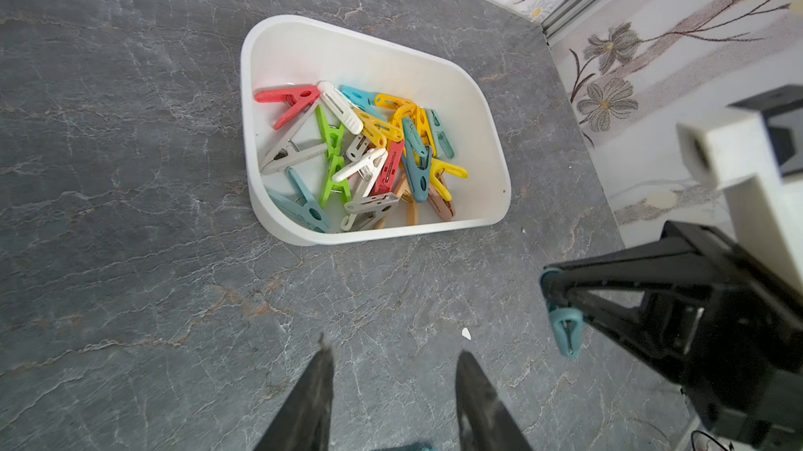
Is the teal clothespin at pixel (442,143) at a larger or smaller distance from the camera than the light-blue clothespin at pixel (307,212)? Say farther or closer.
Farther
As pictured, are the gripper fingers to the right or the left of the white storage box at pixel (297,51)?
Right
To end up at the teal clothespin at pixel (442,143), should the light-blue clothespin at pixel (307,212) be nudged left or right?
Right
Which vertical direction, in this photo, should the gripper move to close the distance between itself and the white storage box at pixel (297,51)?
Up
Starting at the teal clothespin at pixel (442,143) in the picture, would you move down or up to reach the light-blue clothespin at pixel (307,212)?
Down
